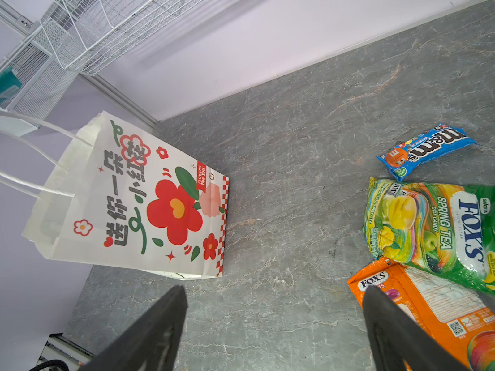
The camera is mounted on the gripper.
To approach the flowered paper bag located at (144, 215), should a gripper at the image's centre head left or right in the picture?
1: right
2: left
2
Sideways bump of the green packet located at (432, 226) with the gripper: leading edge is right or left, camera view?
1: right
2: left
1
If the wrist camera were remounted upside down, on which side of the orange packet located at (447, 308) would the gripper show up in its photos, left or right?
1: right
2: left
1
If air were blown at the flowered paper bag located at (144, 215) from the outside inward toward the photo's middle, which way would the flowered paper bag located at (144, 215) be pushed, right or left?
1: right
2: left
1
